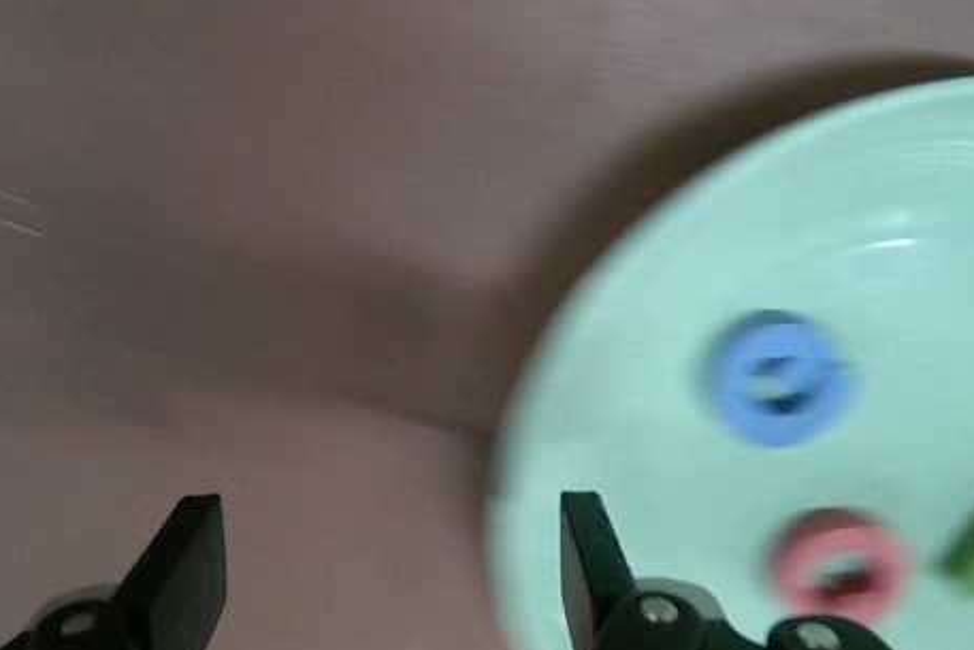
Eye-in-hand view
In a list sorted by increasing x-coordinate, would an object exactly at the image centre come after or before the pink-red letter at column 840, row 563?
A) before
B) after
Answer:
A
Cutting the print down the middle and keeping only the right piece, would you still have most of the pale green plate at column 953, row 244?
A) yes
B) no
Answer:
A
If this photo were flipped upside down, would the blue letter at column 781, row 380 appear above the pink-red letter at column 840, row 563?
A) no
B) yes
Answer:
A
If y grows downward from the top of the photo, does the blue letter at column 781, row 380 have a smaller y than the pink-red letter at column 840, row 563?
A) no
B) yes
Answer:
B
